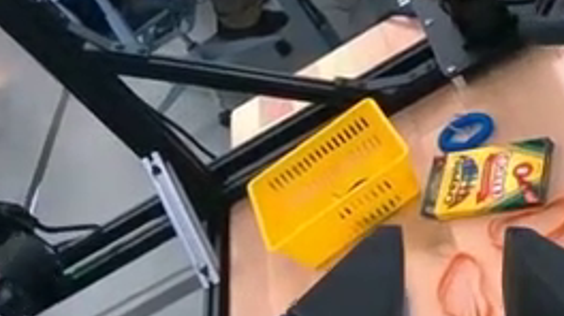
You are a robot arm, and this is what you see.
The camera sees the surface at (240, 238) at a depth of 76.2 centimeters.
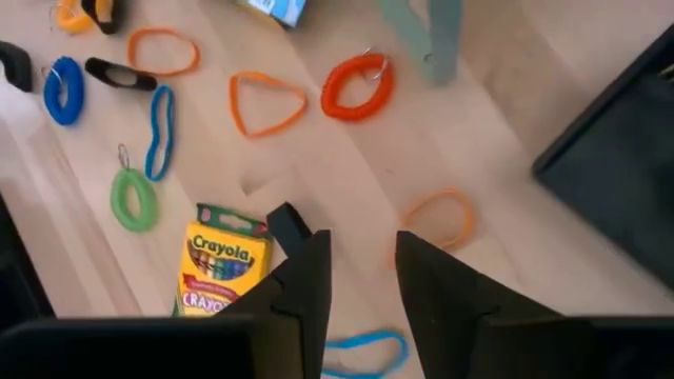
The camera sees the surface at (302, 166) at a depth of 25.9 centimeters.
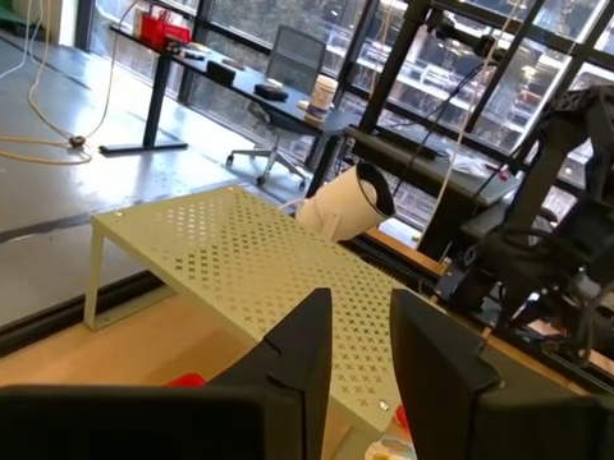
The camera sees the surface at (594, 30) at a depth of 294.0 centimeters.
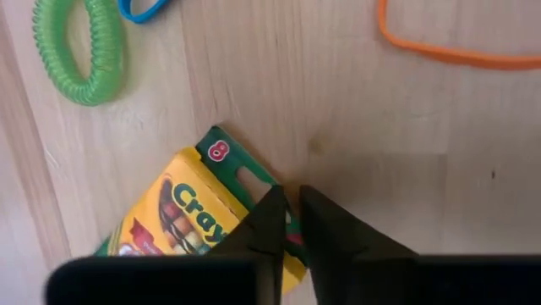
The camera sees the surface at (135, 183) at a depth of 12.8 centimeters.
